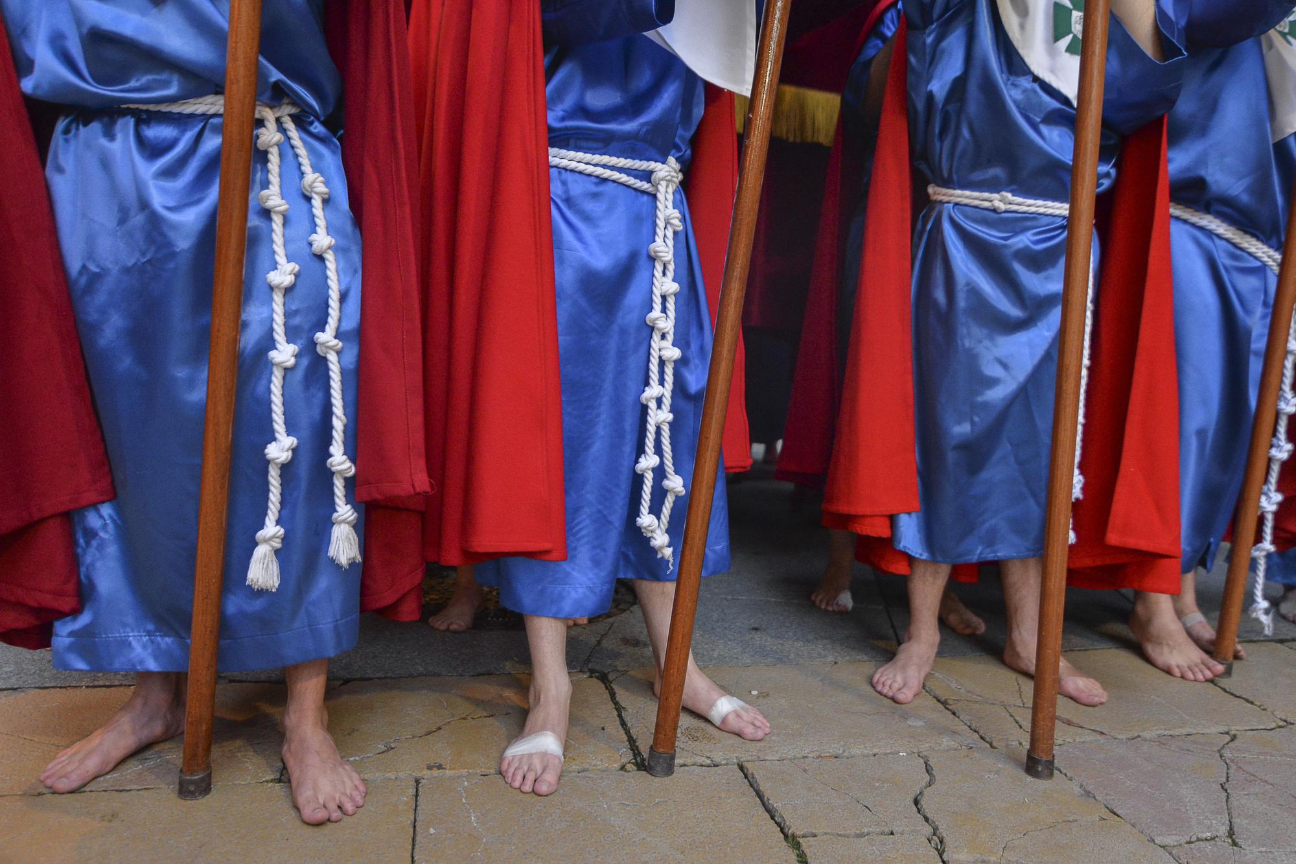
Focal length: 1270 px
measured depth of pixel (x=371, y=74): 6.3 feet
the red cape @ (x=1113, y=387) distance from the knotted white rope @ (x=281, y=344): 5.1 feet
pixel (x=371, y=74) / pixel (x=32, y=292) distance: 1.9 feet
